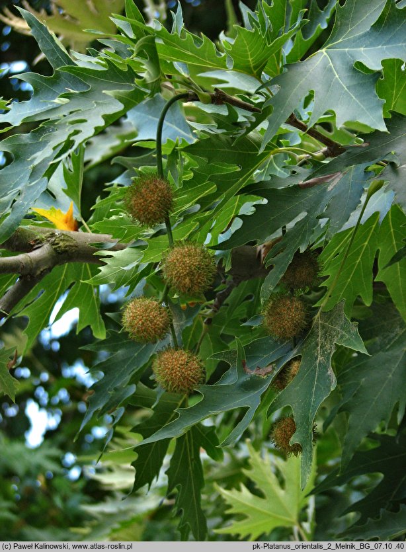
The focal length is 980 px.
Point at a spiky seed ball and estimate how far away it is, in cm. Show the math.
Location: (149, 199)
Opposite edges: (149, 174), (149, 225)
Size in the image = 225 − 174 = 51 px
Actual size ≈ 2.4 cm
Depth = focal length × actual size / size in the image = 980 × 2.4 / 51 = 46.1 cm
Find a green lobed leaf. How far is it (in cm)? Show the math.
Location: (316, 375)
Opposite edges: (301, 485), (338, 304)
Size in the image = √((338 − 301)² + (485 − 304)²) = 185 px
Actual size ≈ 8.6 cm
Depth = focal length × actual size / size in the image = 980 × 8.6 / 185 = 45.6 cm
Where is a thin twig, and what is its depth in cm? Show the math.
Location: (318, 136)
Opposite edges: (288, 117), (343, 153)
Size in the image = √((343 − 288)² + (153 − 117)²) = 66 px
Actual size ≈ 3.3 cm
Depth = focal length × actual size / size in the image = 980 × 3.3 / 66 = 49.0 cm
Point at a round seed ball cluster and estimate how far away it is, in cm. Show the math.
Location: (178, 371)
Opposite edges: (153, 363), (205, 378)
Size in the image = √((205 − 153)² + (378 − 363)²) = 54 px
Actual size ≈ 2.7 cm
Depth = focal length × actual size / size in the image = 980 × 2.7 / 54 = 49.0 cm
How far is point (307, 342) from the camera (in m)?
0.473
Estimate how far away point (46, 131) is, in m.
0.459
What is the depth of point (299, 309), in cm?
46.9
